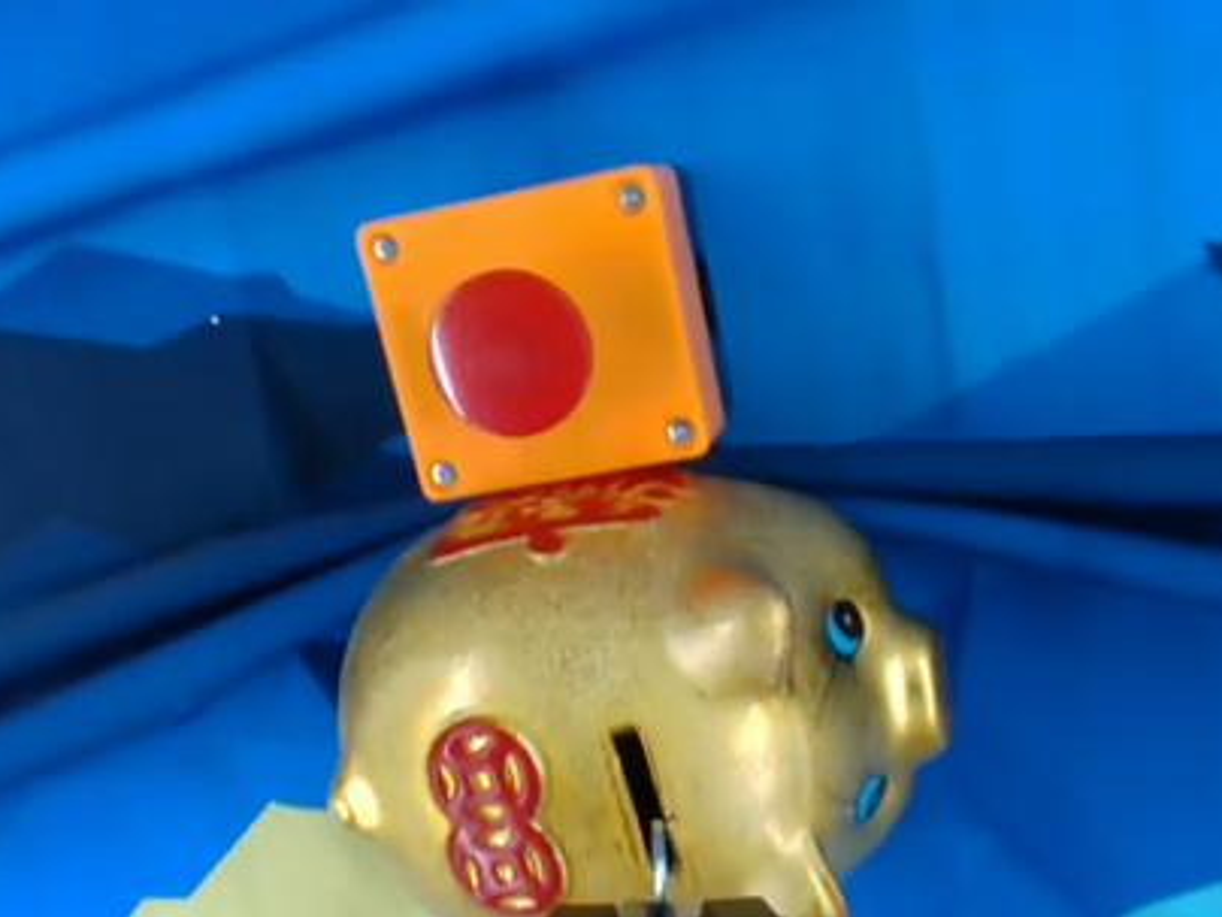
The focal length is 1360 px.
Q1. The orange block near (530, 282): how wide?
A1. My estimate is 81mm.

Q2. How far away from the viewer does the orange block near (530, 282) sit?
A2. It's about 319mm away.

